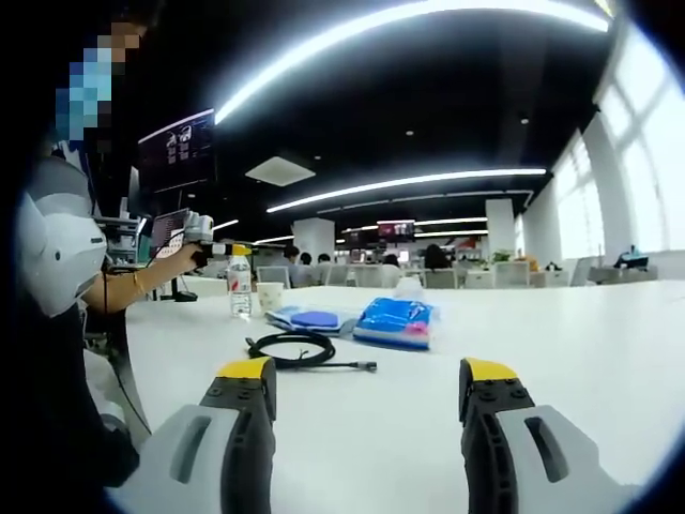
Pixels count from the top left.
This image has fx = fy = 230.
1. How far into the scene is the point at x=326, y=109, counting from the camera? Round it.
233 cm.
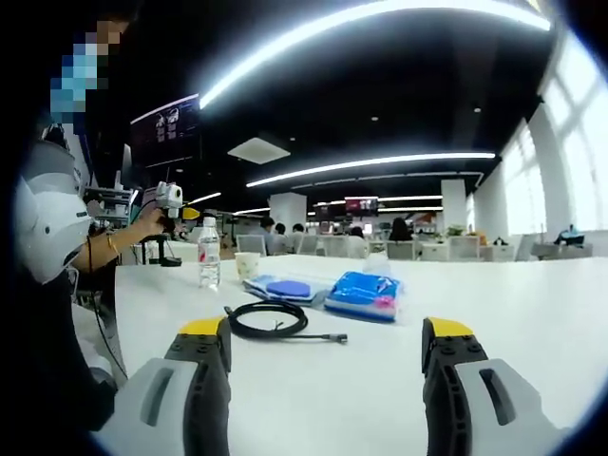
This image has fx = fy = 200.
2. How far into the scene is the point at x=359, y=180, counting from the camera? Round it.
503 cm.
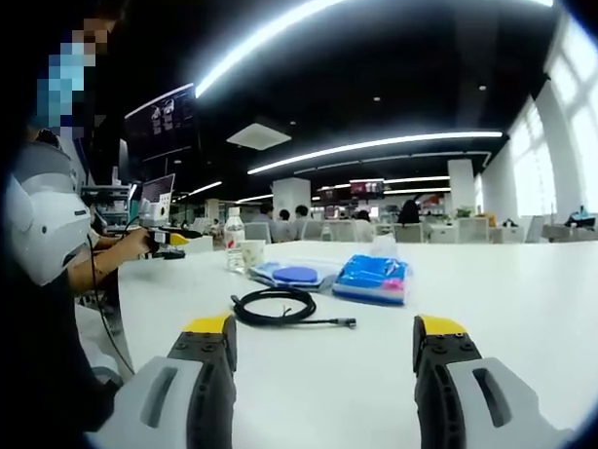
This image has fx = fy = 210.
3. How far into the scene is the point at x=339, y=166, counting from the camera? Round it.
497 cm.
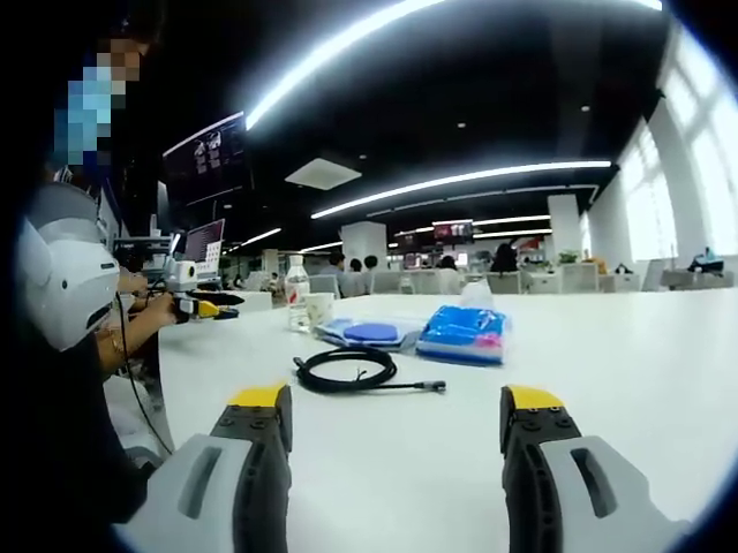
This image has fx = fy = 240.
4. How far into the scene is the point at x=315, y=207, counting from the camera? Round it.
498 cm.
